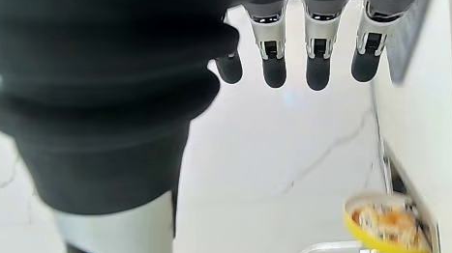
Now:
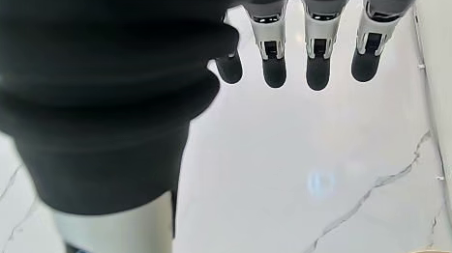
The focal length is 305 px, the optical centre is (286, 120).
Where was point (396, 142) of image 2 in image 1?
[349, 114]
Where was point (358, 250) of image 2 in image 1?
[321, 186]
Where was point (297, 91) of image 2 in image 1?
hidden
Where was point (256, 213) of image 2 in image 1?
[248, 165]
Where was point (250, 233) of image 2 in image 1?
[244, 178]
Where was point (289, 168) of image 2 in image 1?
[273, 132]
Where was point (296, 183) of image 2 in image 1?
[278, 143]
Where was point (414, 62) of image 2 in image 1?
hidden
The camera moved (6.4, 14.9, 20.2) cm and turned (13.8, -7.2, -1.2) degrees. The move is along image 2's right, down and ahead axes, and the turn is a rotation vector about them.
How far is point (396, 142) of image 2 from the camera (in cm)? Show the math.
Match in image 1: (349, 114)
Lens distortion: small
With the camera's turn undone = (349, 114) rotated by (-13.8, 7.2, 1.2) degrees = (392, 192)
Disparity in y = 192 - 142 = 50 px
Pixels from centre = 192 - 120 = 72 px
Depth = (focal length * move down - pixels from centre * move ahead) / disparity = (305 * 14.9 - 72 * 20.2) / 50 = (4544.5 - 1454.4) / 50 = 3090.1 / 50 = 61.8 cm
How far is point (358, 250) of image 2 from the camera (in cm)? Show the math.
Match in image 1: (321, 186)
Lens distortion: small
With the camera's turn undone = (321, 186) rotated by (-13.8, 7.2, 1.2) degrees = (363, 273)
Disparity in y = 273 - 250 = 23 px
Pixels from centre = 273 - 120 = 153 px
Depth = (focal length * move down - pixels from centre * move ahead) / disparity = (305 * 14.9 - 153 * 20.2) / 23 = (4544.5 - 3090.6) / 23 = 1453.9 / 23 = 63.2 cm
